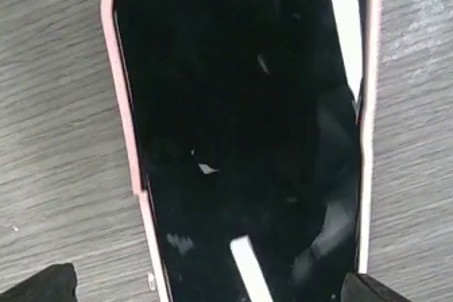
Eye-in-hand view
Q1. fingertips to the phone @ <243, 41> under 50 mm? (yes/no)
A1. No.

